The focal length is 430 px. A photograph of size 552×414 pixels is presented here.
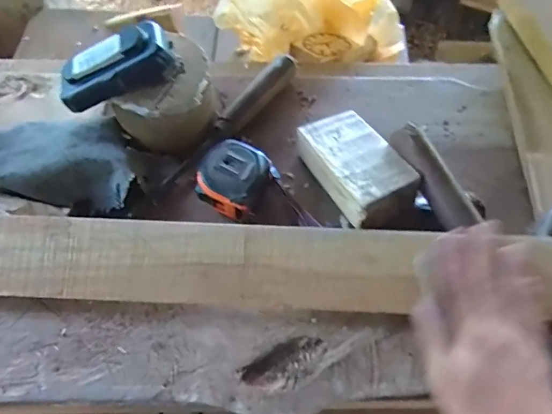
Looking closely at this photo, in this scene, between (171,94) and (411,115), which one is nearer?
(171,94)

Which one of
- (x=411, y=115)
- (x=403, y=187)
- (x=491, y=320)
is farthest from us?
(x=411, y=115)

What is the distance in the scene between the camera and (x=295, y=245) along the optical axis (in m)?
0.327

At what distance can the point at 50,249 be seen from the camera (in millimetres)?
322

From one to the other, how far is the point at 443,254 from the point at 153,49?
0.285 m

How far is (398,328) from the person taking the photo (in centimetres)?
33.8

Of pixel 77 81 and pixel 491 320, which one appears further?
pixel 77 81

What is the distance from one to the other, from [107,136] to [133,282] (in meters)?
0.160

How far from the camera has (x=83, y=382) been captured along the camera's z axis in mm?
305

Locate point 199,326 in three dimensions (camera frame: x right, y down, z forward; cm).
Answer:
(-6.0, 9.3, 33.0)

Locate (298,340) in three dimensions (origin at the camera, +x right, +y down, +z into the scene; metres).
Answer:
(0.017, 0.103, 0.332)

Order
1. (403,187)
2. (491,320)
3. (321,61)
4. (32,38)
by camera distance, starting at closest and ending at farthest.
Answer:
(491,320)
(403,187)
(321,61)
(32,38)

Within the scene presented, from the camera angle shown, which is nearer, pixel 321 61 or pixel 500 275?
pixel 500 275

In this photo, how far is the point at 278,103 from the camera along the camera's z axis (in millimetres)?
464

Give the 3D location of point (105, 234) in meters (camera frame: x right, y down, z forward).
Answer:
(-0.133, 0.021, 0.323)

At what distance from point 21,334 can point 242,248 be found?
18.3 centimetres

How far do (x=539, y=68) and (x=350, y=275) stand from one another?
363 millimetres

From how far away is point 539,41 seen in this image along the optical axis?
1.669ft

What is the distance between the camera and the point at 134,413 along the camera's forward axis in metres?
0.403

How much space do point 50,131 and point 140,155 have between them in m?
0.084

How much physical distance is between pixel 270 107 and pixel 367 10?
8.46 inches

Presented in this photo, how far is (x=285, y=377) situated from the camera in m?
0.323

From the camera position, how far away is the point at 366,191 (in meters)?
0.353
